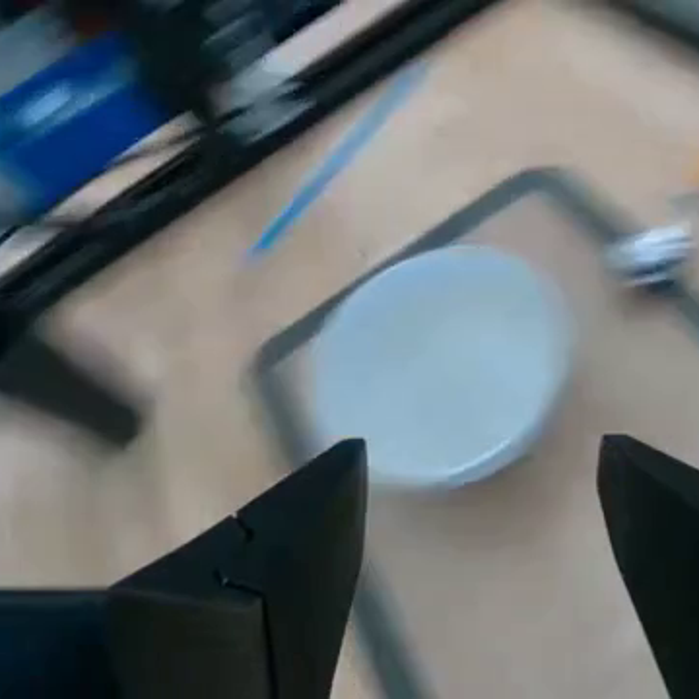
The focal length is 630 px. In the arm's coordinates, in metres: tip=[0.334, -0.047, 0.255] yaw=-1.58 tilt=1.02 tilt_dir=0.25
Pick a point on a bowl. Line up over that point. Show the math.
Bowl: at (437, 366)
Going straight down, the gripper lands at: (645, 671)
Gap right in the picture ≈ -0.098 m
Gap up in the picture ≈ 0.188 m
Picture right, in the arm's axes = (cos(yaw), sin(yaw)) = (cos(-1.58), sin(-1.58)) = (-0.009, -1.000)
Picture up, in the arm's axes = (-sin(yaw), cos(yaw)) = (1.000, -0.009)
Move = gap right × picture right + gap up × picture up = -0.098 × (-0.009, -1.000) + 0.188 × (1.000, -0.009) = (0.189, 0.096) m
New position = tip + move = (0.334, -0.047) + (0.189, 0.096) = (0.523, 0.049) m
Distance to move = √(0.189² + 0.096²) = 0.212 m
Already lined up (within 0.02 m)? 0.212 ≥ 0.02, so no
